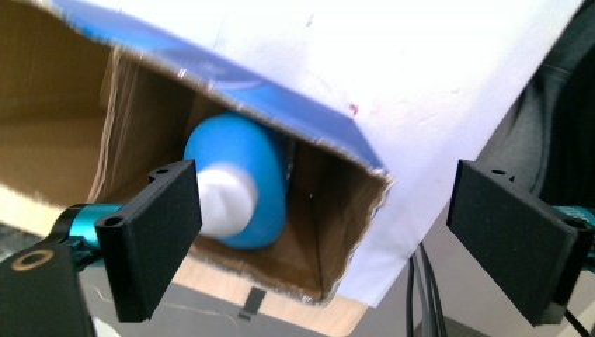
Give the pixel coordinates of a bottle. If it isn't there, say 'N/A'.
[250, 164]
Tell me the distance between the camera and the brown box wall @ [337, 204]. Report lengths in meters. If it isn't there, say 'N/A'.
roughly 0.240 m
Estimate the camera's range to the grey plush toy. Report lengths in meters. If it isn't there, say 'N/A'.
N/A
